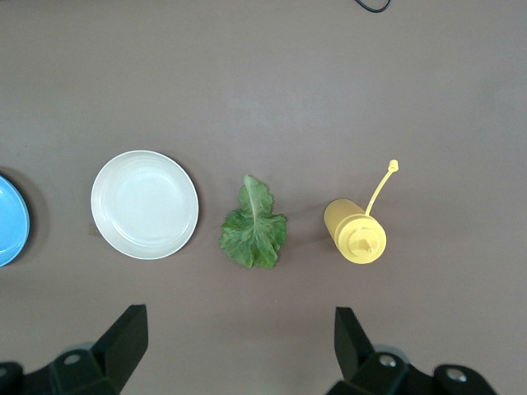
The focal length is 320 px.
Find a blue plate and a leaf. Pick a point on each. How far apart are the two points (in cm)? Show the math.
Blue plate: at (13, 209), depth ≈ 59.7 cm
Leaf: at (253, 238), depth ≈ 56.8 cm
Difference across the image ≈ 45.8 cm
Depth difference = 59.7 - 56.8 = 2.9 cm
Distance = √(difference across the image² + depth difference²) = √(45.8² + 2.9²) = 45.9 cm
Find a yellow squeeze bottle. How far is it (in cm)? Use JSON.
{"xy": [359, 236], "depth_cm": 40.0}
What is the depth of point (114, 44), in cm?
55.4
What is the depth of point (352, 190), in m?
0.560
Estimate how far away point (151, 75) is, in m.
0.557
